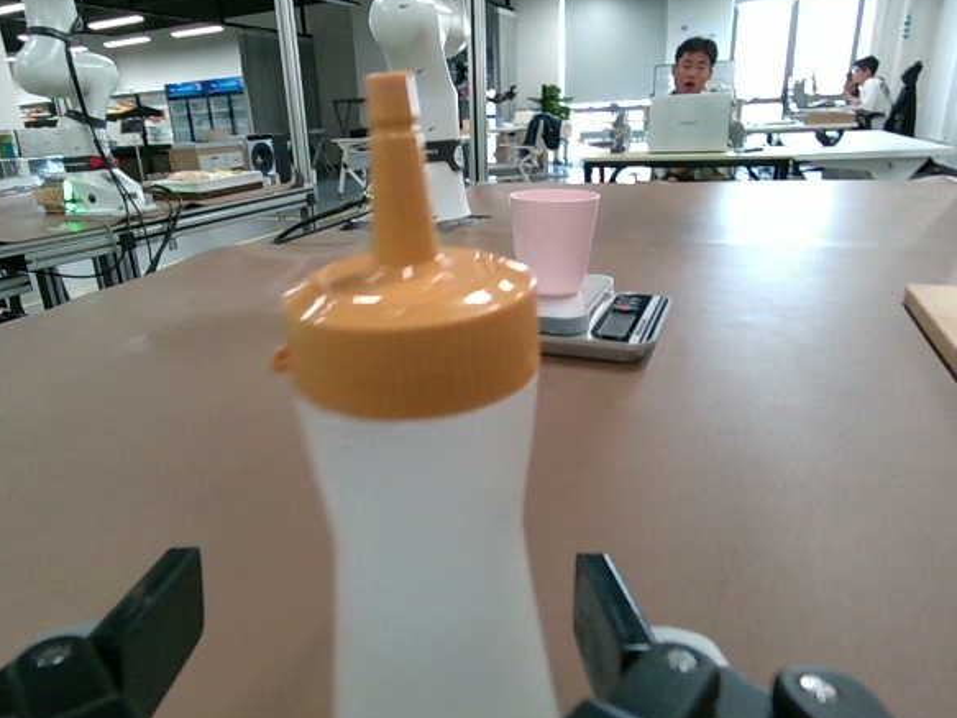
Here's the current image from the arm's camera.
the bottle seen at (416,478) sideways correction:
right: 0.7cm
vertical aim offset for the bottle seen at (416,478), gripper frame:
up: 3.7cm
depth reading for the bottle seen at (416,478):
11.9cm
